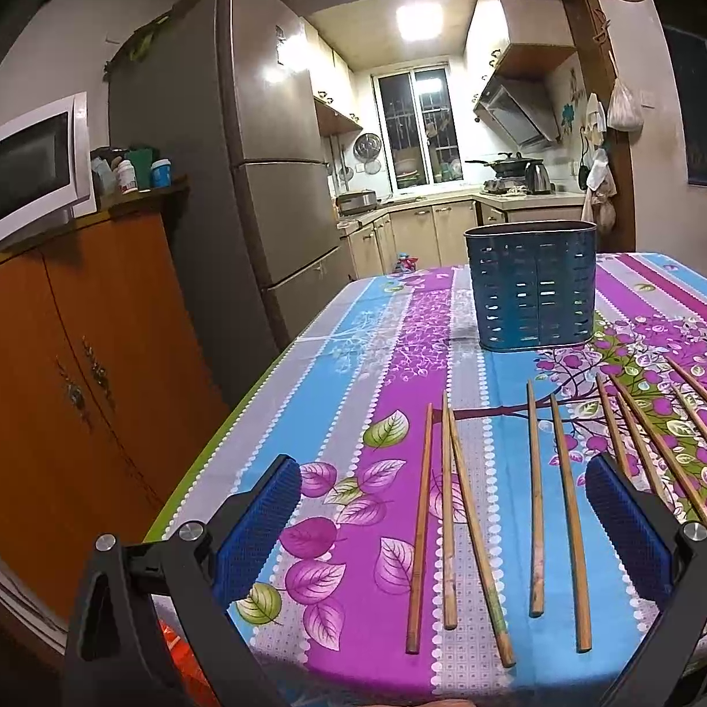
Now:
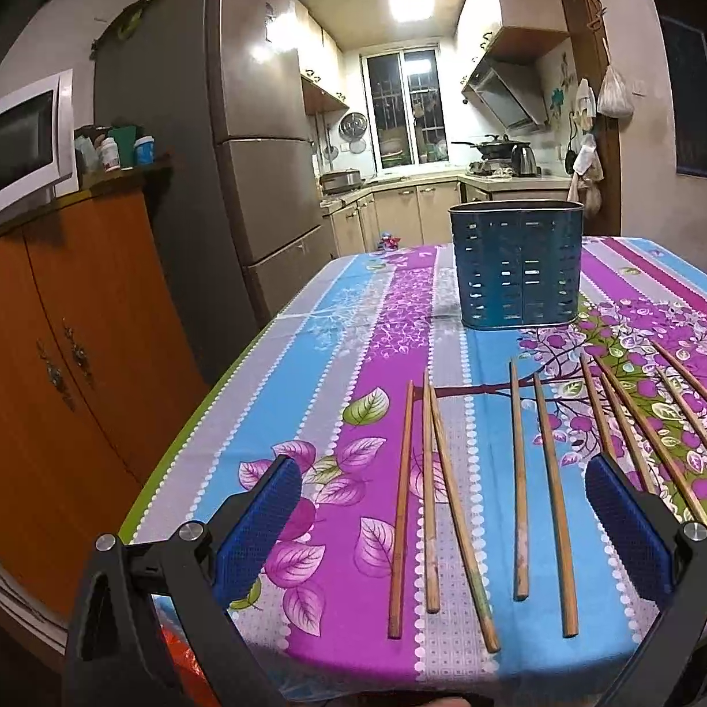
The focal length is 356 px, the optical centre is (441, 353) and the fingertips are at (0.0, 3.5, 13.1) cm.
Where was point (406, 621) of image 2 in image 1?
[424, 637]
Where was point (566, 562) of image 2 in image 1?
[581, 579]
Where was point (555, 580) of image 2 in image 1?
[570, 597]
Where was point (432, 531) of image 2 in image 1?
[450, 550]
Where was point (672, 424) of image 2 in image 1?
[687, 441]
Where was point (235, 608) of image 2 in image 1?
[254, 622]
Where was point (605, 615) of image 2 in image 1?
[617, 630]
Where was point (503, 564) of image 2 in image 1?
[519, 582]
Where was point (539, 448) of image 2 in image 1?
[556, 468]
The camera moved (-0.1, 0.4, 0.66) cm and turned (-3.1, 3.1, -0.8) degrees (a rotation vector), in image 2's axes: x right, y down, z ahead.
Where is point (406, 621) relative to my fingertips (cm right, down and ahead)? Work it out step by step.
In image 1: (424, 637)
Lens distortion: too large to triangulate
Estimated depth ≈ 15.3 cm
Right of the camera ≈ -1.9 cm
Down from the camera ≈ 14.7 cm
From the fingertips = (right, down, depth) - fingertips = (-1.9, 14.7, 15.3) - (0.0, 3.5, 13.1) = (-1.9, 11.2, 2.2) cm
Between the fingers? no
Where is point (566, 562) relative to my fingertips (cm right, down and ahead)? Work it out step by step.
In image 1: (581, 579)
Lens distortion: too large to triangulate
Estimated depth ≈ 16.8 cm
Right of the camera ≈ 7.1 cm
Down from the camera ≈ 11.9 cm
From the fingertips = (right, down, depth) - fingertips = (7.1, 11.9, 16.8) - (0.0, 3.5, 13.1) = (7.1, 8.4, 3.7) cm
Between the fingers? no
